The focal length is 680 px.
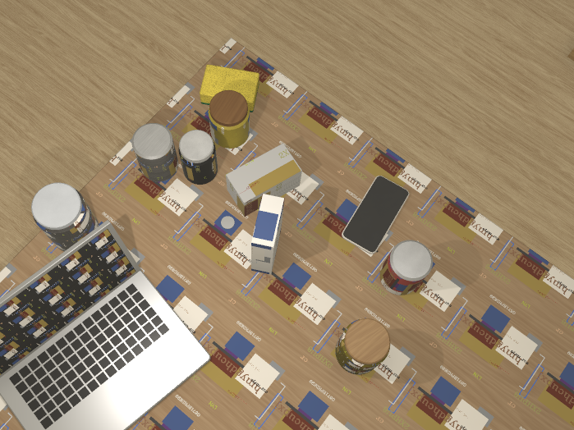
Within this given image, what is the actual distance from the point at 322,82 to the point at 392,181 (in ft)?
2.874

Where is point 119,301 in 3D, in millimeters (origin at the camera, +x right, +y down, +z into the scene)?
(-302, 156, 1216)

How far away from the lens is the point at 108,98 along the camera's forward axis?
2.073 metres

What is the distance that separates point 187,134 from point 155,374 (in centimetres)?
43.0

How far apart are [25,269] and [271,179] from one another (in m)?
0.484

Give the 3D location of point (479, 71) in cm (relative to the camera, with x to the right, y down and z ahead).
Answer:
(61.2, -45.5, 216.6)

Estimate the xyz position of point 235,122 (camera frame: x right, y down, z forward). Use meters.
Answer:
(-0.096, -0.171, 1.252)

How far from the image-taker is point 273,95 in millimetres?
1393

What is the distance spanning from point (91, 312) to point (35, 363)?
0.415ft

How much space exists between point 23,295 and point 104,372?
0.220m

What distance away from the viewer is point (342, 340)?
1121 millimetres

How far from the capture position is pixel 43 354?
3.861ft

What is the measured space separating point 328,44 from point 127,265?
4.069ft

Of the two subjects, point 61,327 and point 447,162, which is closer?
point 61,327

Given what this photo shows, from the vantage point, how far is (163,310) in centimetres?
121.5

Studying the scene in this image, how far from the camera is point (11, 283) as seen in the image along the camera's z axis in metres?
1.231

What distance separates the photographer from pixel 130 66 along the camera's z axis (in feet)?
6.940

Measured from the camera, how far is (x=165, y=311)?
3.984 feet

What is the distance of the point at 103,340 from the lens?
3.904ft
